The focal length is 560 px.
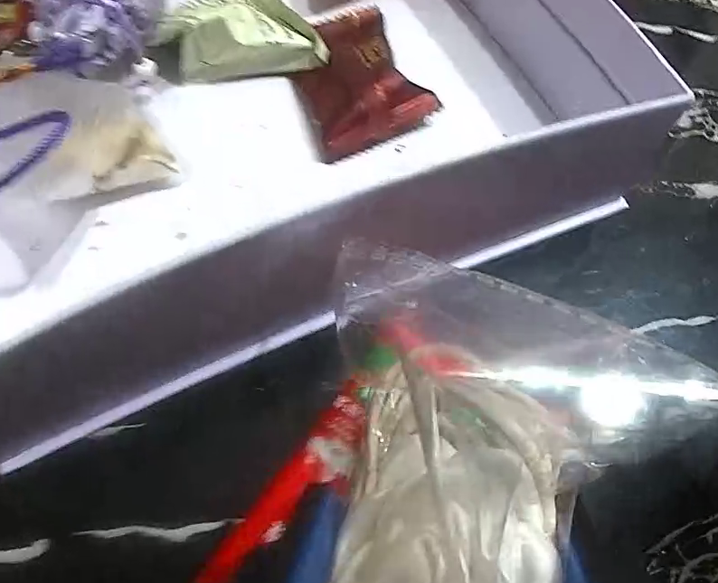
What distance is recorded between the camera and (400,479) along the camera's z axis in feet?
0.337

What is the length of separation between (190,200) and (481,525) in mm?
131

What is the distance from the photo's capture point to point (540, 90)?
0.189 metres

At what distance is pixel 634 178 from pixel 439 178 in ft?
0.281

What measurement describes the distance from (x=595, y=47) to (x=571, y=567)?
0.494 feet

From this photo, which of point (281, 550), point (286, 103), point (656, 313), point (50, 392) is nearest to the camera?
point (281, 550)

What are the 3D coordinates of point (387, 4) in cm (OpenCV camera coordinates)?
(0.8, -12.2, 21.3)

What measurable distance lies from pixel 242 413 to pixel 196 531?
0.115 feet

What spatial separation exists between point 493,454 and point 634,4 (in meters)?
0.250

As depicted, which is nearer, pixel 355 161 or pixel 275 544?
pixel 275 544

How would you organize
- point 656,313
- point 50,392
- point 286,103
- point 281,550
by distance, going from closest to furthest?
1. point 281,550
2. point 50,392
3. point 656,313
4. point 286,103

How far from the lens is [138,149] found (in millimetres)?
166

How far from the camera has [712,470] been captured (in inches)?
5.48

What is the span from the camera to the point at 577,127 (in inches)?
4.66

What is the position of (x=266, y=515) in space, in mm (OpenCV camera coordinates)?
(-24, 54, 128)

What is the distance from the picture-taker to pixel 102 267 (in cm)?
16.2

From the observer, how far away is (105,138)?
164 millimetres

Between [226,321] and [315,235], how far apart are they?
1.31 inches

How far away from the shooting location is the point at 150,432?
14.5 centimetres

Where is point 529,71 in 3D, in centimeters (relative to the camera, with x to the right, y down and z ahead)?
(6.1, -8.4, 19.0)

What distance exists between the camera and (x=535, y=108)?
0.189 m

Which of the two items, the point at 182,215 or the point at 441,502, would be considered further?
the point at 182,215

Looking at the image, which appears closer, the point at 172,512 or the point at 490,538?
the point at 490,538
